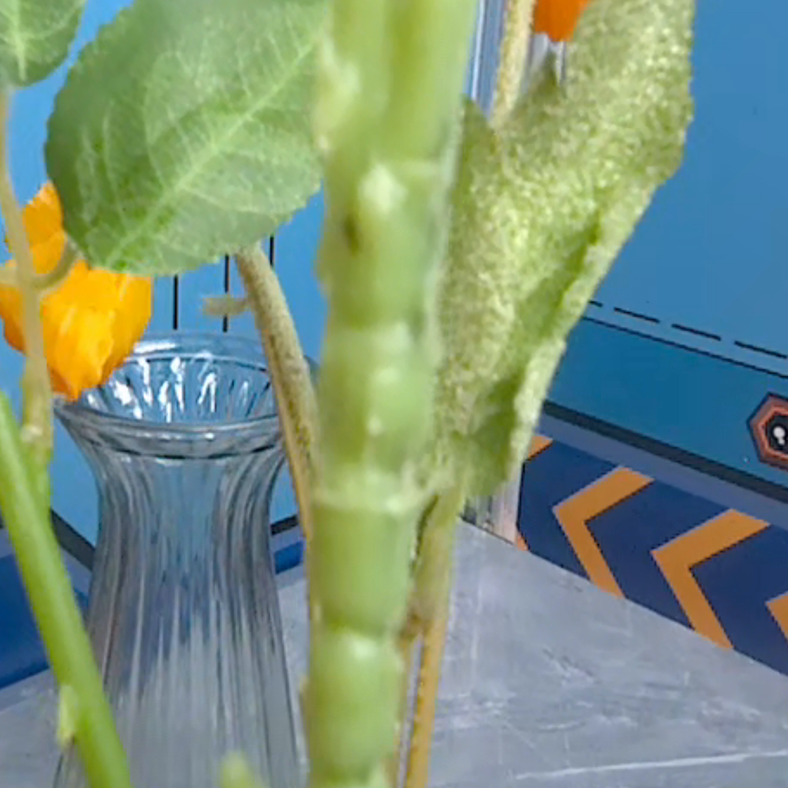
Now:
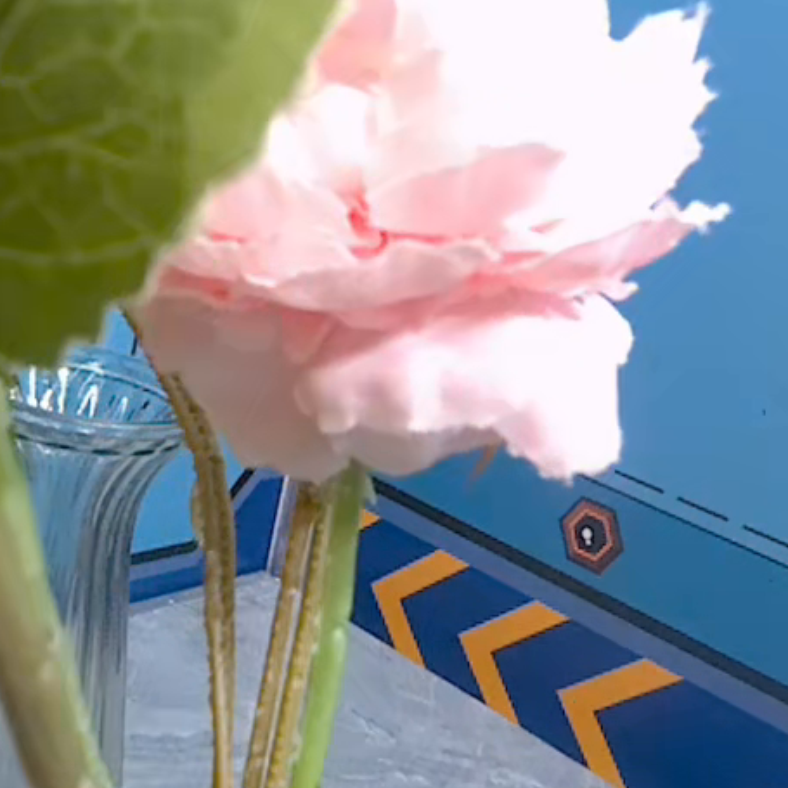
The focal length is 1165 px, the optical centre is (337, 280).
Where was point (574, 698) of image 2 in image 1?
[786, 609]
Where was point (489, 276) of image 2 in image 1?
moved
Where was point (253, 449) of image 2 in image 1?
moved
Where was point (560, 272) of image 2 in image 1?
moved
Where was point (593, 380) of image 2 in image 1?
moved
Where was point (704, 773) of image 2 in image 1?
out of view
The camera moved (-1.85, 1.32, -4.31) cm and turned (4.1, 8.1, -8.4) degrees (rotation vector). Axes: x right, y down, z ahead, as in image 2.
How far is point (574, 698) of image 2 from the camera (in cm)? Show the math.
Same point in image 1: (786, 609)
Lens distortion: small, but non-square pixels can throw off triangulation
Depth ≈ 78.9 cm
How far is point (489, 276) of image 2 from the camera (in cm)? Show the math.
Same point in image 1: it moved, so can't triangulate
Depth ≈ 12.2 cm
